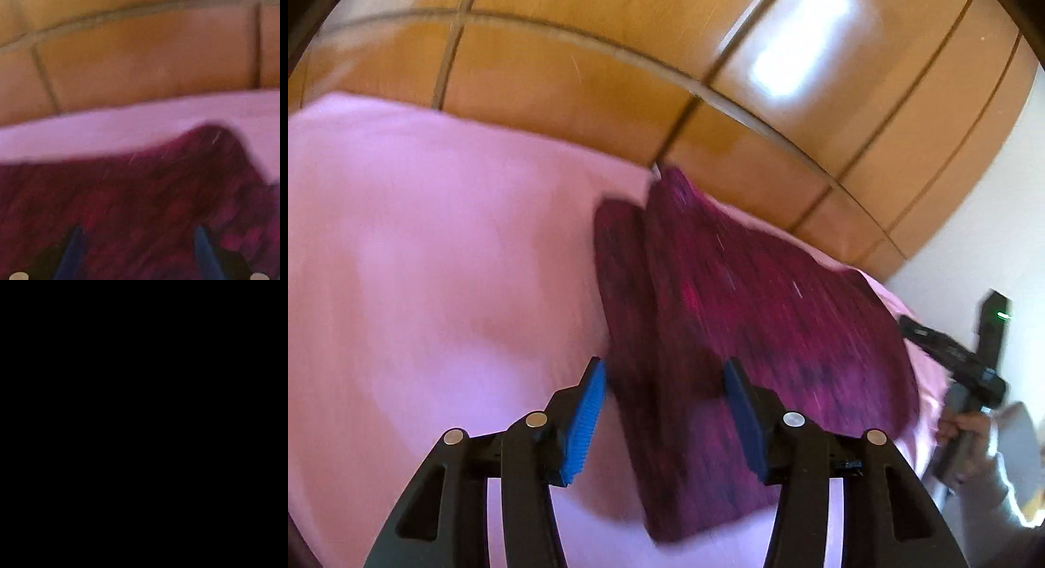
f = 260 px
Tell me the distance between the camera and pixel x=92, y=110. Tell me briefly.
Estimated at 0.474 m.
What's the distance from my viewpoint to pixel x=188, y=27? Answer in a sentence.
That's 0.394 m.
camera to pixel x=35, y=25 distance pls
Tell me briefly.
Looks like 0.397 m.
